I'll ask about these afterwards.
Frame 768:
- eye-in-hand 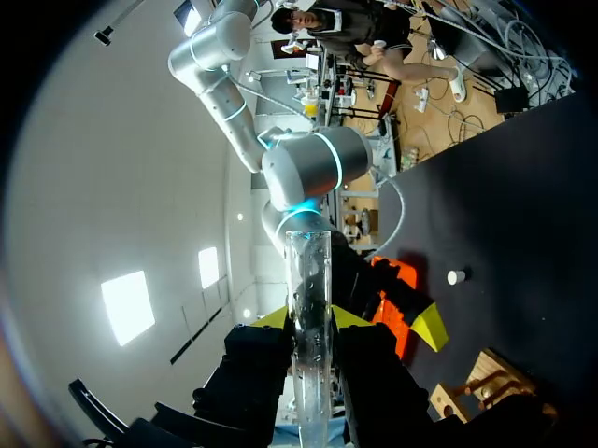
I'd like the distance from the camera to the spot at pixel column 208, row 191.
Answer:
The spot at pixel column 208, row 191 is at a depth of 3.04 m.
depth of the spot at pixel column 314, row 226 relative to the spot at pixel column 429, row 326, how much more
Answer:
The front-to-back separation from the spot at pixel column 429, row 326 back to the spot at pixel column 314, row 226 is 0.17 m.
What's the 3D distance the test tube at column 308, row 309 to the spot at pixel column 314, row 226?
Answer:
The actual distance between the test tube at column 308, row 309 and the spot at pixel column 314, row 226 is close to 0.21 m.
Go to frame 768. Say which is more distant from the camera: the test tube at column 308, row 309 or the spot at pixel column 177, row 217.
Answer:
Of the test tube at column 308, row 309 and the spot at pixel column 177, row 217, the camera is farther from the spot at pixel column 177, row 217.
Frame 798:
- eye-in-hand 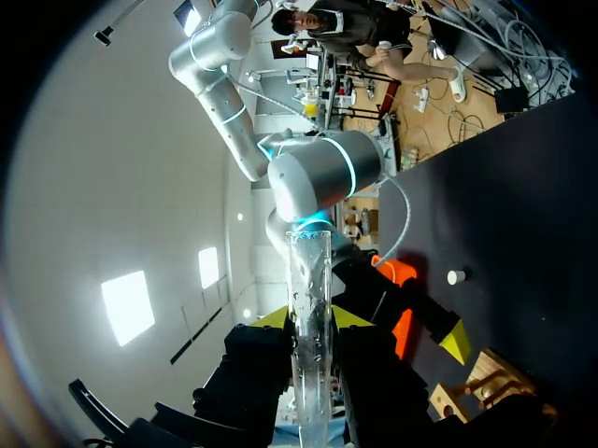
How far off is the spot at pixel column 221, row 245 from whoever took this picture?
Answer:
The estimated depth of the spot at pixel column 221, row 245 from the camera is 3.59 m.
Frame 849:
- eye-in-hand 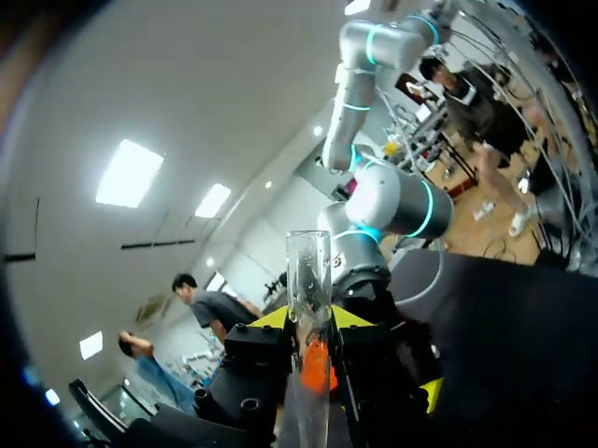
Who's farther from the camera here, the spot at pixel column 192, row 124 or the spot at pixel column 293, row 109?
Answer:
Ranking the spot at pixel column 192, row 124 and the spot at pixel column 293, row 109 by depth, the farther comes out as the spot at pixel column 293, row 109.
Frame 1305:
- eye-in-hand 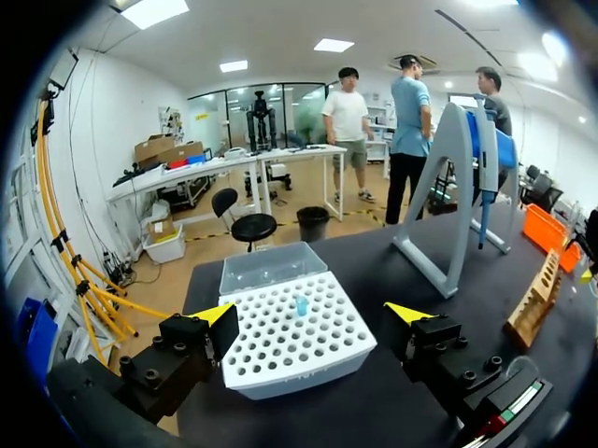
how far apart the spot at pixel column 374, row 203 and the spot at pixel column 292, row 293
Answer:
The distance from the spot at pixel column 374, row 203 to the spot at pixel column 292, row 293 is 2.47 m.
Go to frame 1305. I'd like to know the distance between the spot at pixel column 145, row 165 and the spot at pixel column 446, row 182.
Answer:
The 3D distance between the spot at pixel column 145, row 165 and the spot at pixel column 446, row 182 comes to 3.89 m.
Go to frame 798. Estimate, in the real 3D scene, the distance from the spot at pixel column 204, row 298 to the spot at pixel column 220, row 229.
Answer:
Going straight from the spot at pixel column 204, row 298 to the spot at pixel column 220, row 229 covers 1.40 m.
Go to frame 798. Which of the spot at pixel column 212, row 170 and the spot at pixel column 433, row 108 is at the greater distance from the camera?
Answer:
Checking the spot at pixel column 212, row 170 against the spot at pixel column 433, row 108, the farther from the camera turns out to be the spot at pixel column 212, row 170.
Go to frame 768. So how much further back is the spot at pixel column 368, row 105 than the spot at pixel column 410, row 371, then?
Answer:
Measured from the camera, the spot at pixel column 368, row 105 sits behind the spot at pixel column 410, row 371 by 2.25 m.
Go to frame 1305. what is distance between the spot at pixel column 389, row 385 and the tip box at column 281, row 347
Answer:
A straight line from the spot at pixel column 389, row 385 to the tip box at column 281, row 347 would be 0.13 m long.
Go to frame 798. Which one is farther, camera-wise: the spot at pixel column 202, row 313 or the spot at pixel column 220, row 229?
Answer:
Between the spot at pixel column 202, row 313 and the spot at pixel column 220, row 229, the more distant from the lens is the spot at pixel column 220, row 229.
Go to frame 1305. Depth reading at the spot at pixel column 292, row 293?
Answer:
The spot at pixel column 292, row 293 is at a depth of 0.19 m.
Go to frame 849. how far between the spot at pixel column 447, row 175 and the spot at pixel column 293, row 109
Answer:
From the spot at pixel column 447, row 175 to the spot at pixel column 293, row 109 it is 2.80 m.
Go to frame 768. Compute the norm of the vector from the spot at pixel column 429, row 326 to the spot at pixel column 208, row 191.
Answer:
The direct distance between the spot at pixel column 429, row 326 and the spot at pixel column 208, row 191 works out to 3.52 m.
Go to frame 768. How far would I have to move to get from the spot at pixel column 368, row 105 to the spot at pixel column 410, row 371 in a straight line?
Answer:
The real-world distance between the spot at pixel column 368, row 105 and the spot at pixel column 410, row 371 is approximately 3.37 m.
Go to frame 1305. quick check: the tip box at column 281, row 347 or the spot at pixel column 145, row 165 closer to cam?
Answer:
Of the tip box at column 281, row 347 and the spot at pixel column 145, row 165, the one in front from the camera's view is the tip box at column 281, row 347.
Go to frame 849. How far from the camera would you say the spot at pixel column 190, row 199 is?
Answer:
The picture puts the spot at pixel column 190, row 199 at a depth of 2.40 m.
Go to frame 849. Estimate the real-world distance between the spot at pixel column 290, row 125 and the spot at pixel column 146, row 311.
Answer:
A string stretched from the spot at pixel column 290, row 125 to the spot at pixel column 146, row 311 would measure 4.71 m.
